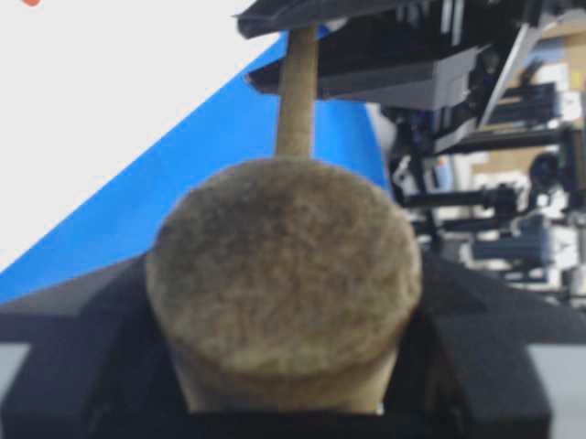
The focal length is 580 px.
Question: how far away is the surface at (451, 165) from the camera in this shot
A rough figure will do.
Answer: 107in

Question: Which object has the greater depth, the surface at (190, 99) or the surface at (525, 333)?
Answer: the surface at (190, 99)

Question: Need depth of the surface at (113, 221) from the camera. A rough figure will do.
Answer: 14in

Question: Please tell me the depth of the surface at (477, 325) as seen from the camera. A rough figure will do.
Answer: 4in

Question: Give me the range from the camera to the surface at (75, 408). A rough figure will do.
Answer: 3in

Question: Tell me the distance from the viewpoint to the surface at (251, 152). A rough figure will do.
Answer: 19in

